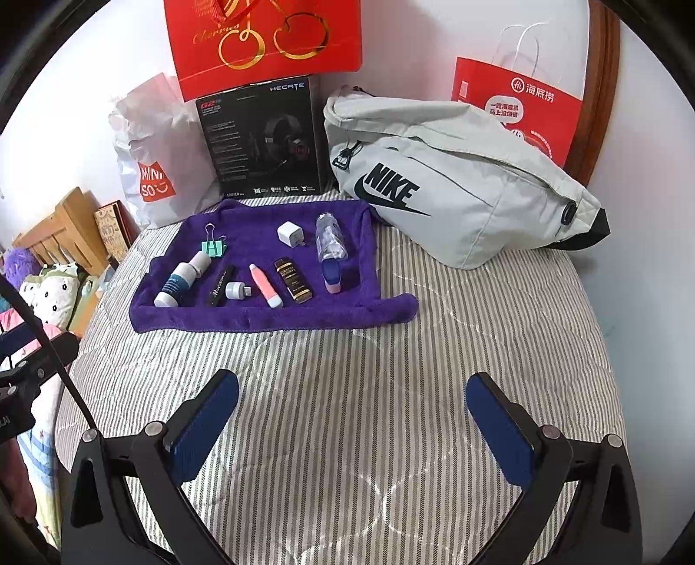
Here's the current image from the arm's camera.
### need distance pixel 435,496 to pixel 292,216
I need it in centimeters. Leave out the unit.
42.2

### Estimate how far from the lens pixel 292,216 is. I need it in centimeters. Leave out the unit.
40.9

### I'd like the distance from the camera to pixel 290,485. I need it in centimeters. Leave out the unit.
20.1

### Length of the straight line joining pixel 290,485 and pixel 527,304? I need it in centimeters. Leave out the unit.
36.4

### I'm trying to figure out if pixel 527,304 or pixel 396,372 is closer to the camera. Which?
pixel 396,372

